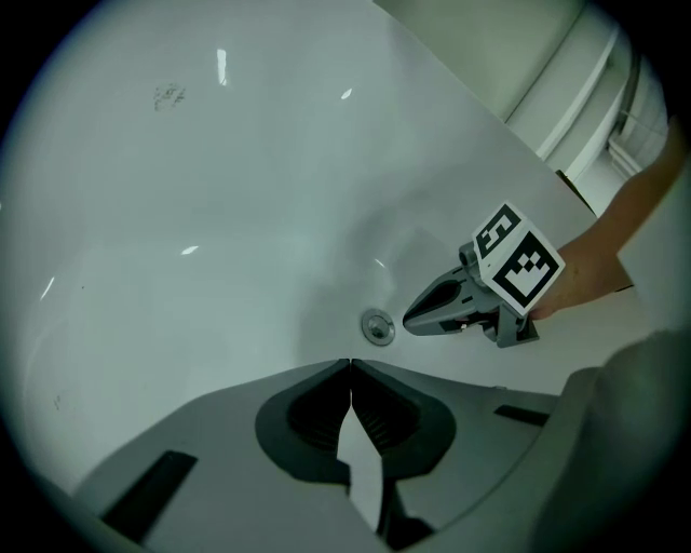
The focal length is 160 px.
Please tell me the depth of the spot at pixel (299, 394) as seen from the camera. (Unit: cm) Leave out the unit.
6.8
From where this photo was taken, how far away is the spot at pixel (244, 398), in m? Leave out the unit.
0.062
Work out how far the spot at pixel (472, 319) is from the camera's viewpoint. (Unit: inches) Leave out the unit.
5.7
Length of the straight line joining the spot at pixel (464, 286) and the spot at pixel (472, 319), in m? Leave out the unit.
0.039
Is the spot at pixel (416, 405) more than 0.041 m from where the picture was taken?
yes
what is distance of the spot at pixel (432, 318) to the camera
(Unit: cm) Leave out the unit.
17.4
